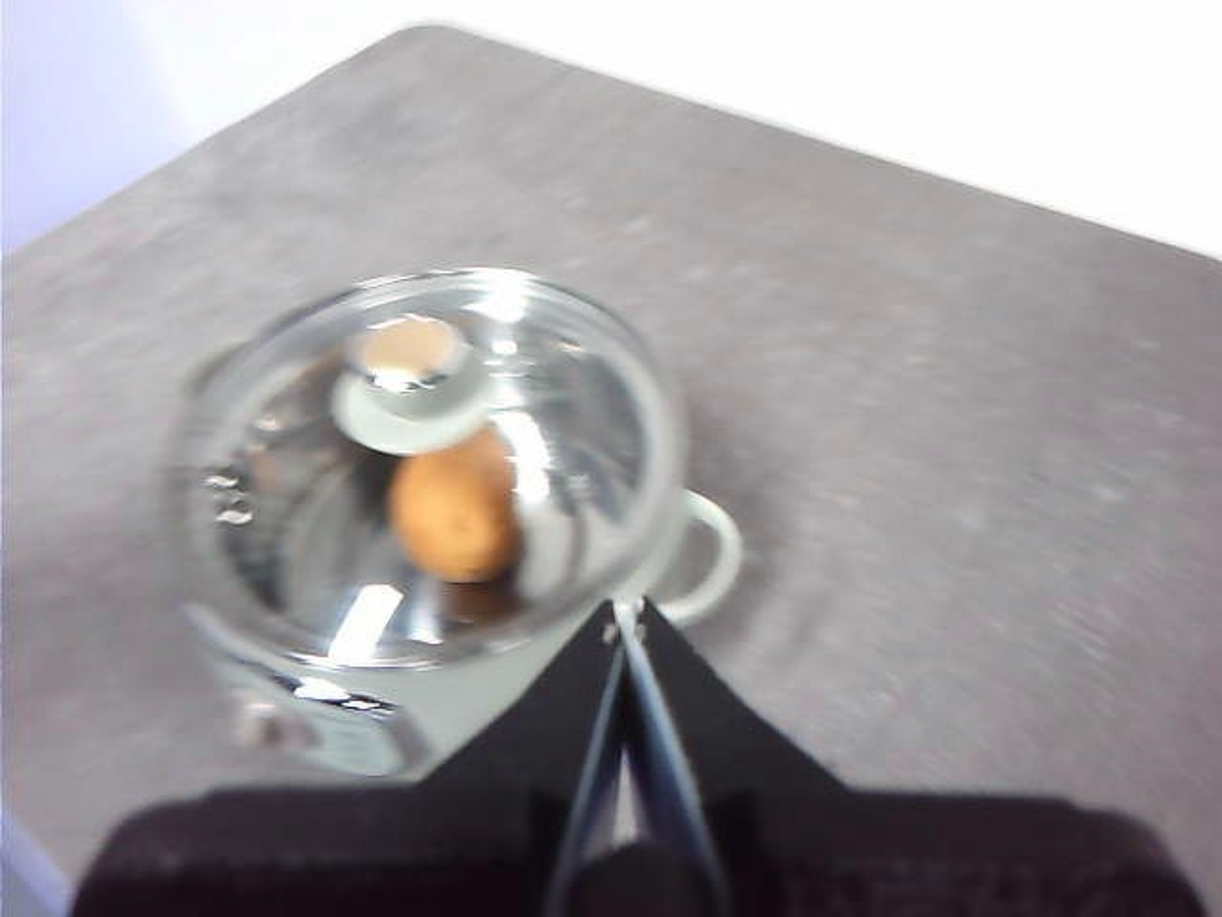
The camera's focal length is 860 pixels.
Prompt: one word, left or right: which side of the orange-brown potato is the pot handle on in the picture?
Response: Right.

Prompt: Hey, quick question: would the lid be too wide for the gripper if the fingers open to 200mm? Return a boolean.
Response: True

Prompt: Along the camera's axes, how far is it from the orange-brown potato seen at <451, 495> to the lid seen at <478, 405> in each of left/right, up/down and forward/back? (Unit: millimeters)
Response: Right by 21mm, up by 42mm, back by 48mm.

